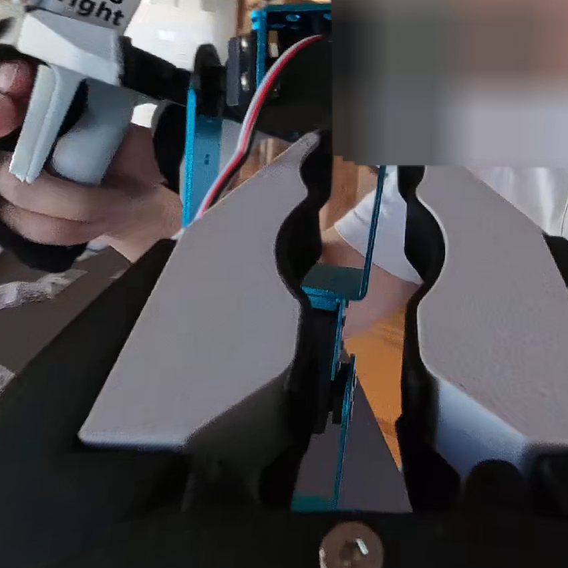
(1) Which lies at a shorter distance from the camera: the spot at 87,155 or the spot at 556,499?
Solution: The spot at 556,499
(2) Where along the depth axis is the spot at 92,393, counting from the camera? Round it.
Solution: 8 cm
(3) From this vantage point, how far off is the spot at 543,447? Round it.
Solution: 6 cm
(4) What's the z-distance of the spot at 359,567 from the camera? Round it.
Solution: 6 cm
